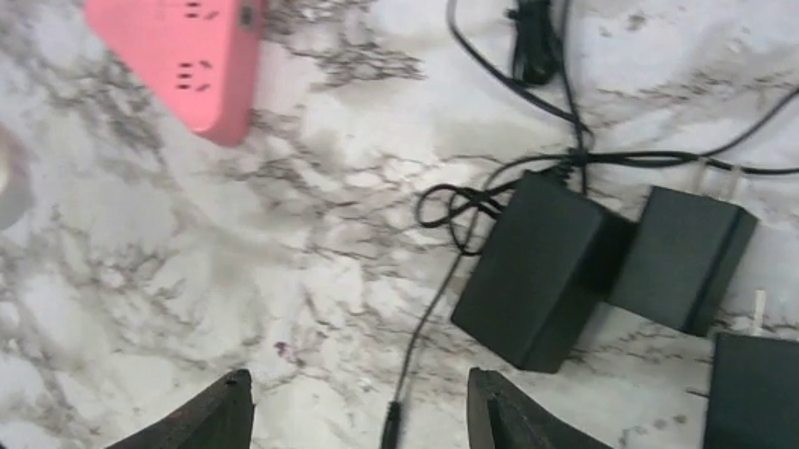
Operator: In the camera view, which side of the plug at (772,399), left or right, faces away from the gripper? Format: JSON
Robot: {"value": "right"}
Operator: Which side of the gripper, from the camera's view, would an incorrect description put the plug on, right or left? Format: JSON
Robot: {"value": "left"}
Operator: I want a half-size crop that includes the black adapter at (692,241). Which half do I discard, right or left? Format: JSON
Robot: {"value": "left"}
Operator: If I rotate the picture 90 degrees clockwise, is the gripper above or below the black adapter? Format: JSON
Robot: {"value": "above"}
